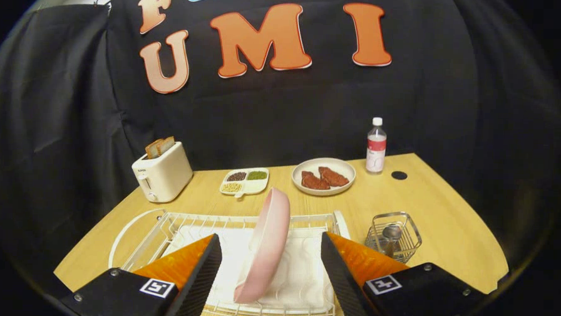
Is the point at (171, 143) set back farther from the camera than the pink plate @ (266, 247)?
yep
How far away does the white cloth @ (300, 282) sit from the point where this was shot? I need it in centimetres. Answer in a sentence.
From where the picture was taken, the white cloth @ (300, 282) is about 27.9 centimetres away.
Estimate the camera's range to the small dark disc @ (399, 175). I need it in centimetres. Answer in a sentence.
Looking through the camera, the small dark disc @ (399, 175) is about 56.0 centimetres away.
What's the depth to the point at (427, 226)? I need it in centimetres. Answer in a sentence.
The point at (427, 226) lies at roughly 34.1 centimetres from the camera.
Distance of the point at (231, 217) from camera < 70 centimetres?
yep
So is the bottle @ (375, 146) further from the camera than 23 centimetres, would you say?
yep
